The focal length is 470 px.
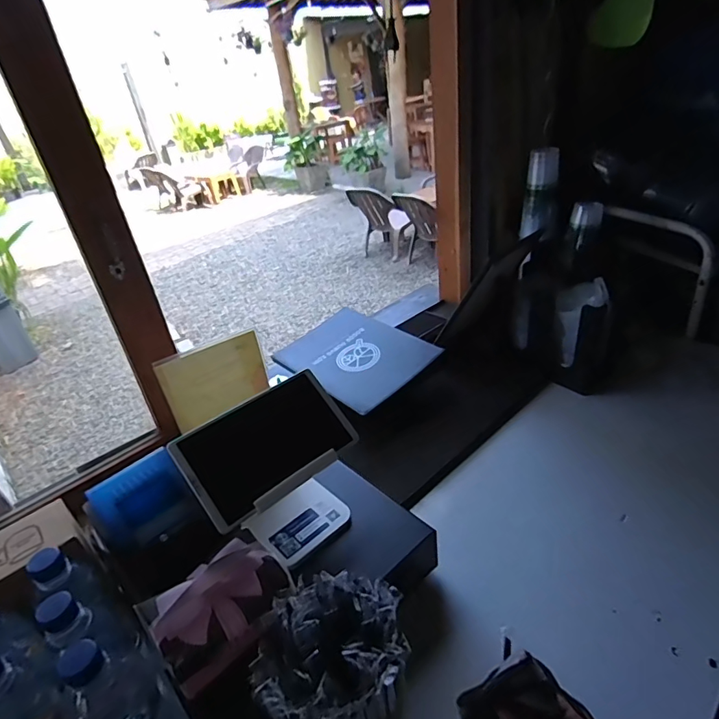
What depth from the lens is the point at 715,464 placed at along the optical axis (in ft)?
2.41

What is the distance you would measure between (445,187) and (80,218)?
764 millimetres

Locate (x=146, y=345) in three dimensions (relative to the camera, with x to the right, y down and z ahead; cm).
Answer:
(-34.0, -2.2, 75.2)

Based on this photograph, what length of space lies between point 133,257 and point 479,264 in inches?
30.36

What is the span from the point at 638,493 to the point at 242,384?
632 mm

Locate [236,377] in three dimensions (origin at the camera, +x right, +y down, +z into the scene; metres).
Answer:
(-0.186, 0.026, 0.710)

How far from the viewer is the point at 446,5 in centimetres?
89.5

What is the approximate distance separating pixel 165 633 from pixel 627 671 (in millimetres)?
528

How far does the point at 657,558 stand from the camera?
0.64m

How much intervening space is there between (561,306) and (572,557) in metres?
0.46

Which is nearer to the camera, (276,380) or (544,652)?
(544,652)

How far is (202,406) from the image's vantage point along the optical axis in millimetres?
681

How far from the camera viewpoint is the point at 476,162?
104.9 cm

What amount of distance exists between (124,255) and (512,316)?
29.18 inches

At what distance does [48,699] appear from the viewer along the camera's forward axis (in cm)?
42.8

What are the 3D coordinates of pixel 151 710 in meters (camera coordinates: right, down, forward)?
(-0.191, 0.322, 0.432)

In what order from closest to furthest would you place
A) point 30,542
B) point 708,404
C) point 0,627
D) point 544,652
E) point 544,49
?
1. point 0,627
2. point 30,542
3. point 544,652
4. point 708,404
5. point 544,49

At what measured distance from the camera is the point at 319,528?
0.62m

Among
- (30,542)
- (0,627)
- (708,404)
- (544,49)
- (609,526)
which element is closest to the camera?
(0,627)

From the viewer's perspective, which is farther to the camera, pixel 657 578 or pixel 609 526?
pixel 609 526

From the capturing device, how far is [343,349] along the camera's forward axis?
1.04m

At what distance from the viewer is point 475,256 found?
1145mm
